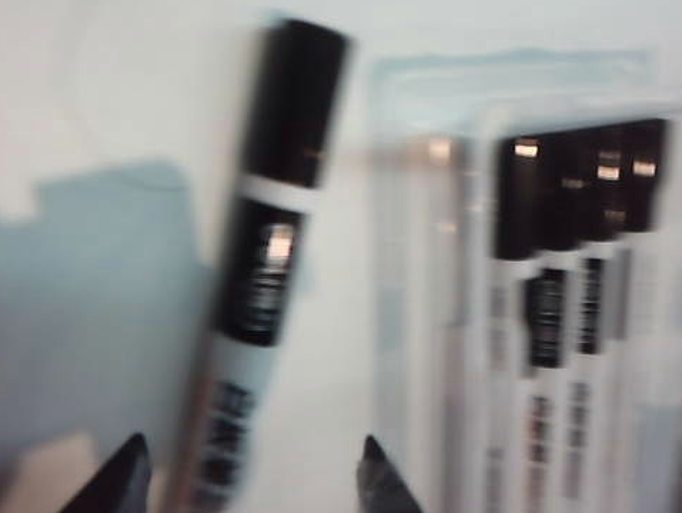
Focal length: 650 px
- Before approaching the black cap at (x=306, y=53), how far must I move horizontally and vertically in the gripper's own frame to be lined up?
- 0.3 in to the right, then 1.8 in up
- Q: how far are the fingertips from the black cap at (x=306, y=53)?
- approximately 2.8 in
